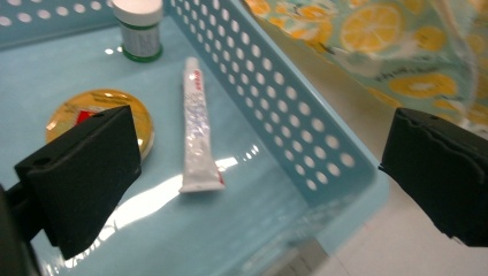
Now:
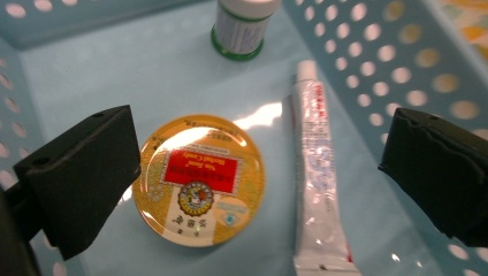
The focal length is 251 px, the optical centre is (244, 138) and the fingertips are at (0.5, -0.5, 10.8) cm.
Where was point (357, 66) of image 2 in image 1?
[221, 55]
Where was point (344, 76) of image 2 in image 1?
[218, 65]
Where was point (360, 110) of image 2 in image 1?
[232, 87]
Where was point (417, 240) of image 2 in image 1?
[282, 175]
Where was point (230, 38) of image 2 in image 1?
[131, 45]
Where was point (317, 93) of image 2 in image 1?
[195, 75]
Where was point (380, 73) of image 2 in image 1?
[232, 56]
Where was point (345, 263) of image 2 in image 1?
[216, 184]
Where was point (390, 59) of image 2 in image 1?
[233, 44]
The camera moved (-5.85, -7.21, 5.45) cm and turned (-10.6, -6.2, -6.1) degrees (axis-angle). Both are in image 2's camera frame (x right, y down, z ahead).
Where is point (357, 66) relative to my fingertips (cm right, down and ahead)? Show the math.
Same point in image 1: (221, 55)
Lens distortion: small
With the camera's turn undone = (221, 55) rotated by (10.6, 6.2, 6.1) degrees = (260, -1)
Parallax in x = 260 - 357 = -97 px
Pixels from centre = 260 - 244 = 16 px
Depth = (focal length * move right - pixels from centre * move ahead) / parallax = (251 * (-5.85) - 16 * 5.45) / (-97) = (-1468.35 - 87.2) / (-97) = -1555.55 / (-97) = 16.0 cm
Right of the camera = (x - centre x) * depth / focal length = (357 - 244) * 16.0 / 251 = 7.2 cm
Down from the camera = (y - centre y) * depth / focal length = (66 - 138) * 16.0 / 251 = -4.6 cm
From the fingertips = (right, down, depth) - fingertips = (7.2, -4.6, 16.0) - (0.5, -0.5, 10.8) = (6.7, -4.1, 5.2) cm
Between the fingers? no
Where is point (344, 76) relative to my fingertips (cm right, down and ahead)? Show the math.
Same point in image 1: (218, 65)
Lens distortion: small
With the camera's turn undone = (218, 65) rotated by (10.6, 6.2, 6.1) degrees = (255, 10)
Parallax in x = 255 - 344 = -89 px
Pixels from centre = 255 - 244 = 11 px
Depth = (focal length * move right - pixels from centre * move ahead) / parallax = (251 * (-5.85) - 11 * 5.45) / (-89) = (-1468.35 - 59.95) / (-89) = -1528.3 / (-89) = 17.2 cm
Right of the camera ≈ 7.0 cm
Down from the camera ≈ -4.3 cm
From the fingertips = (right, down, depth) - fingertips = (7.0, -4.3, 17.2) - (0.5, -0.5, 10.8) = (6.5, -3.8, 6.4) cm
Between the fingers? no
